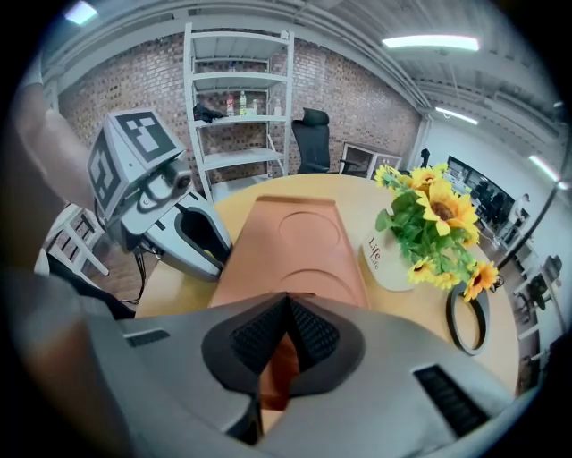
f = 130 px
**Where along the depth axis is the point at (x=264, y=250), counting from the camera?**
About 0.14 m

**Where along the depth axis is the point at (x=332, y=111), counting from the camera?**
About 1.85 m

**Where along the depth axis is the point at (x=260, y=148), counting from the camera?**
About 1.81 m

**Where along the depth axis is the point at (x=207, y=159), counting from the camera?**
About 1.38 m

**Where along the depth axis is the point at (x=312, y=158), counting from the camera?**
About 1.30 m

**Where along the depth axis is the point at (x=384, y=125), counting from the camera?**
About 2.40 m

